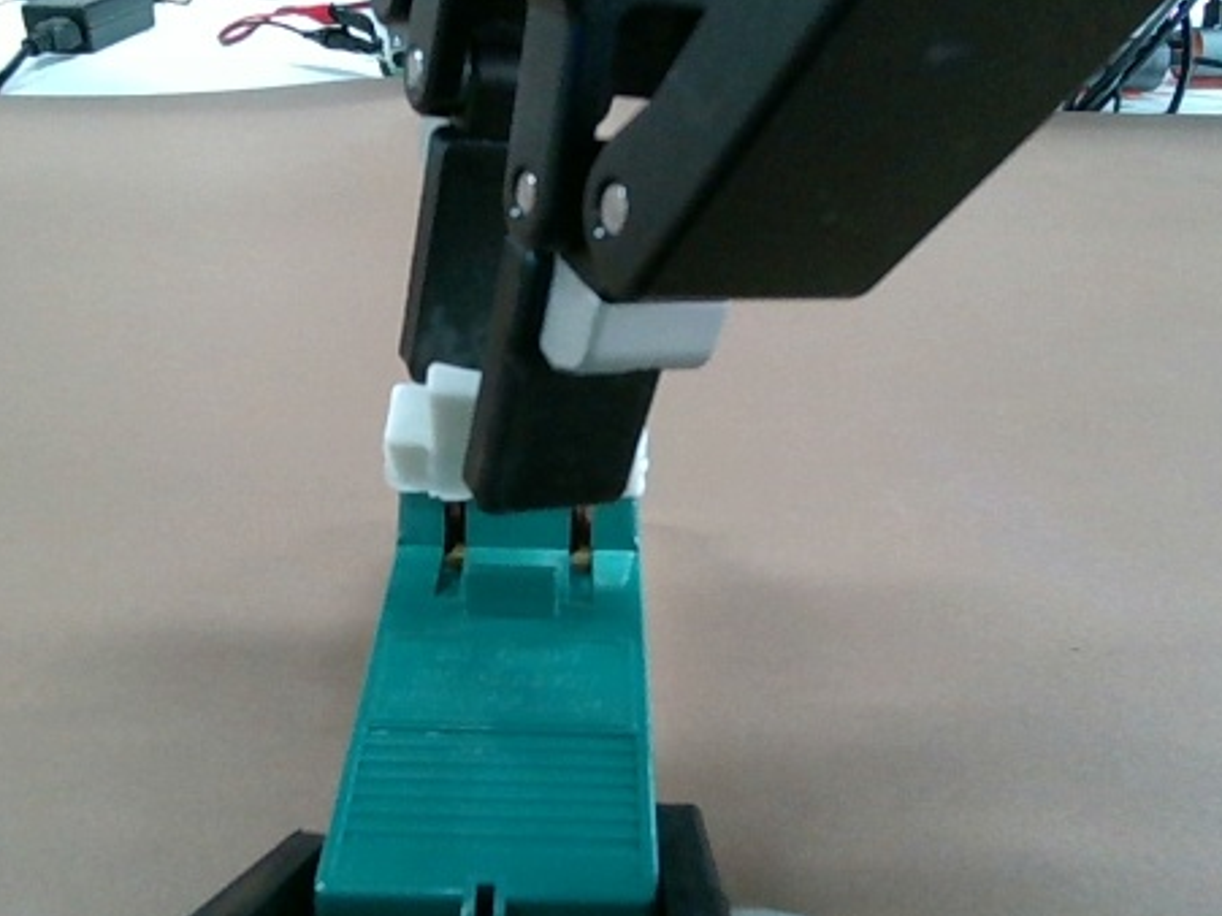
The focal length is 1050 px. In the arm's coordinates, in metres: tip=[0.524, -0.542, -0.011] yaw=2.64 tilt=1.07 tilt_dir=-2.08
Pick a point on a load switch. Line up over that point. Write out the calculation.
Load switch: at (491, 757)
Going straight down, the gripper lands at: (489, 866)
Error right in the image: about 0.002 m
Error up in the image: about -0.007 m, ignoring height (the point only appears above the landing spot because of the viewpoint)
Image right, in the arm's axes = (cos(yaw), sin(yaw)) = (cos(2.64), sin(2.64)) = (-0.877, 0.481)
Image up, in the arm's axes = (-sin(yaw), cos(yaw)) = (-0.481, -0.877)
Move = error right * image right + error up * image up = 0.002 * (-0.877, 0.481) + (-0.007) * (-0.481, -0.877) = (0.002, 0.007) m
New position = tip + move = (0.524, -0.542) + (0.002, 0.007) = (0.526, -0.535) m
Length of the move = sqrt(0.002^2 + 0.007^2) = 0.007 m
Already lined up (within 0.02 m)? 0.007 < 0.02, so yes
